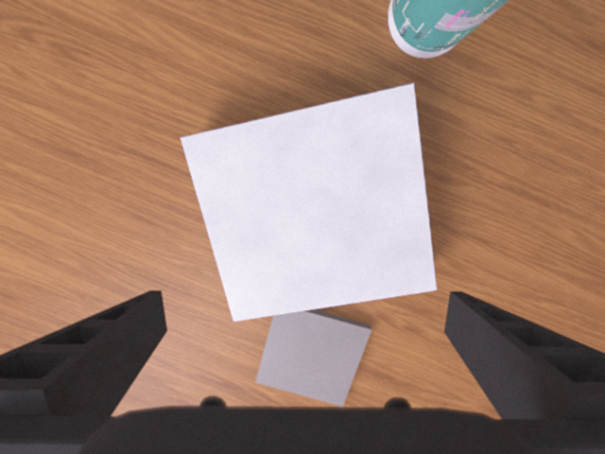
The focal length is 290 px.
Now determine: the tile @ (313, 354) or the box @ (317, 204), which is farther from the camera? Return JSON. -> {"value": "tile"}
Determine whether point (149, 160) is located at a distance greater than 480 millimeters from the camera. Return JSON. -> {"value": false}
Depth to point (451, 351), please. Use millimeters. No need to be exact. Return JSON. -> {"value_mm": 315}
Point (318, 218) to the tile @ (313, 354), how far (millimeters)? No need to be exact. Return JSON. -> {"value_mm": 164}
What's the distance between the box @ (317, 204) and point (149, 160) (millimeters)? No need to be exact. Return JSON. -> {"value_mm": 178}
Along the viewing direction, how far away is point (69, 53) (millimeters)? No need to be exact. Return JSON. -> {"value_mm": 268}
